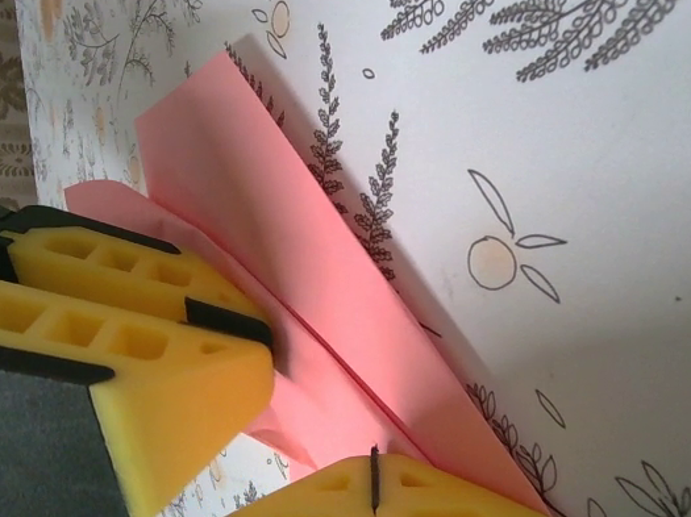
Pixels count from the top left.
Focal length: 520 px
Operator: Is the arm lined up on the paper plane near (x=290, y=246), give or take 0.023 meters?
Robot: No.
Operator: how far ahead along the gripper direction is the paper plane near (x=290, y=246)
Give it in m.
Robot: 0.034
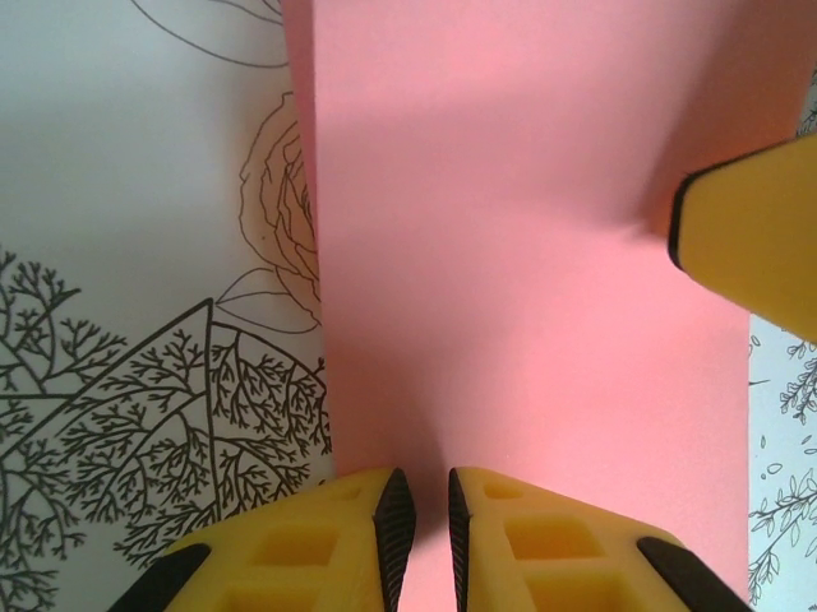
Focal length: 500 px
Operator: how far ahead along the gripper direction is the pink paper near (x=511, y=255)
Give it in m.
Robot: 0.017
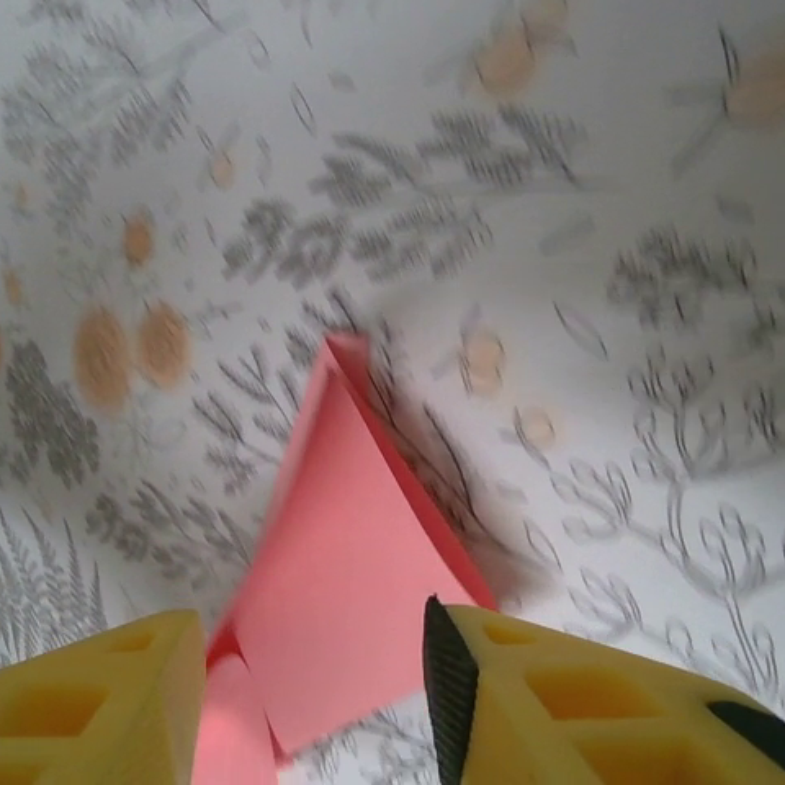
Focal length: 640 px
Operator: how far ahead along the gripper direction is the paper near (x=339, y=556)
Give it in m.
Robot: 0.065
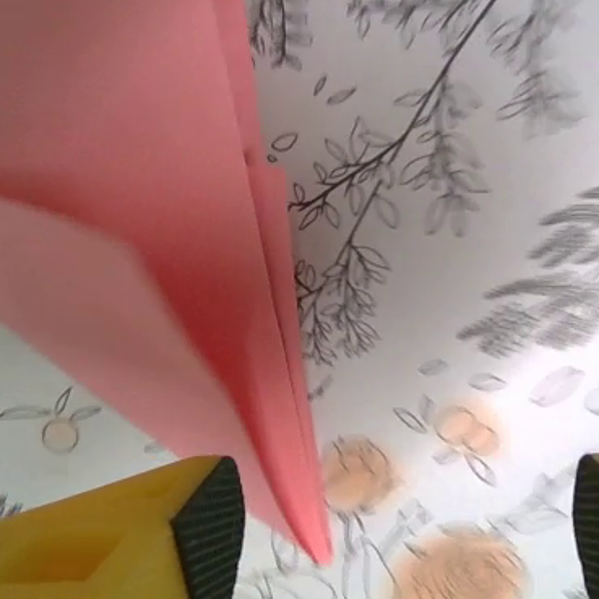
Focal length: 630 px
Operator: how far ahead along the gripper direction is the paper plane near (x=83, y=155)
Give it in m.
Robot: 0.049
